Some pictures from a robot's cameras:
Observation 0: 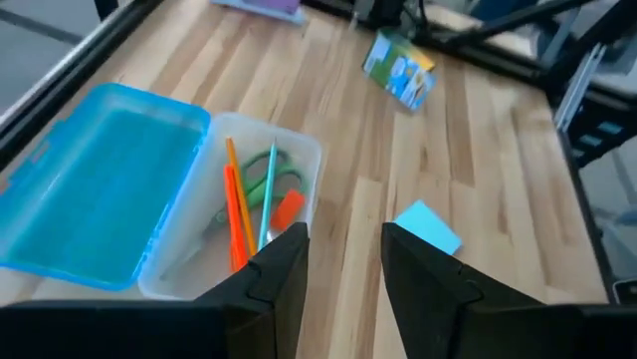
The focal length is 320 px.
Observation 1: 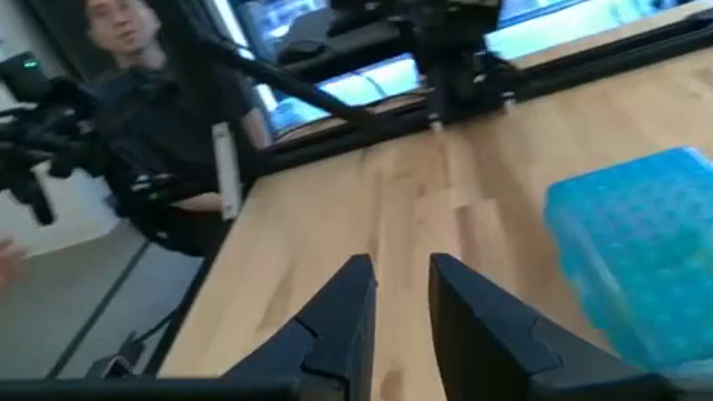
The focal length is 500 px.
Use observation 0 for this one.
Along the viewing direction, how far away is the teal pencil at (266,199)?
0.350m
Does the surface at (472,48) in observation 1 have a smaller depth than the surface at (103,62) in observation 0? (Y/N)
N
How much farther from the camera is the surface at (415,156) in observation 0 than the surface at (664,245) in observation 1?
0.136m
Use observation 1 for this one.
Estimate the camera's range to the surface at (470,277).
0.093m
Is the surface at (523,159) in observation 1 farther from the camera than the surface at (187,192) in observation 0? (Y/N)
Y
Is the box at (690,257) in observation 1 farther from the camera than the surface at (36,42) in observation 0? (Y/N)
N
